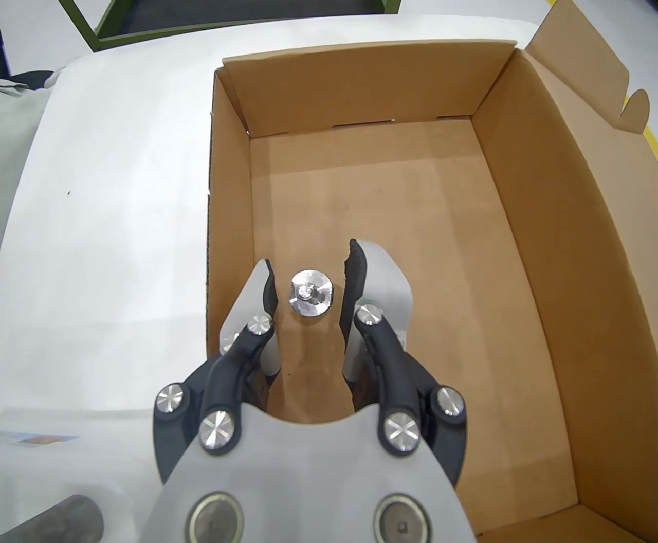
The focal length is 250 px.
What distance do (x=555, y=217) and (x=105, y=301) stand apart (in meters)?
0.326

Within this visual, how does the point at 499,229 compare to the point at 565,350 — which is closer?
the point at 565,350

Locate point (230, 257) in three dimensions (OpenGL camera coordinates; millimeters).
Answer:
(-55, 3, -143)

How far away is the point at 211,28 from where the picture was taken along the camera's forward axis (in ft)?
1.497

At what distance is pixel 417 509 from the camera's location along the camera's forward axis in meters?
0.046

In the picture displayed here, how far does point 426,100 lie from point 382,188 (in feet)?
0.272

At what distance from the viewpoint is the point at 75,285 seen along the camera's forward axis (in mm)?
186

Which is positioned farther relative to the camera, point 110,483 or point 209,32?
point 209,32

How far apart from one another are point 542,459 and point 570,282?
116 millimetres

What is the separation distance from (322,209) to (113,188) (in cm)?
18.7

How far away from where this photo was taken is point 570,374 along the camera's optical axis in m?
0.148

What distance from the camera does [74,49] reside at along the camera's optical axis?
1.449ft

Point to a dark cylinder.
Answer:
[72,520]

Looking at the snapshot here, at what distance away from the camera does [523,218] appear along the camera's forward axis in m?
0.175

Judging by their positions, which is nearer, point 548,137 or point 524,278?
point 548,137

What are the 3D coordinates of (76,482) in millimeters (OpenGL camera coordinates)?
(-171, -151, -147)

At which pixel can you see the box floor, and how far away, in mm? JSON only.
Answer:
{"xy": [412, 204], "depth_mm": 195}

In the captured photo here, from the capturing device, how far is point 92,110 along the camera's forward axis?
0.236 metres

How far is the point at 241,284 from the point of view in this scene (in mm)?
152
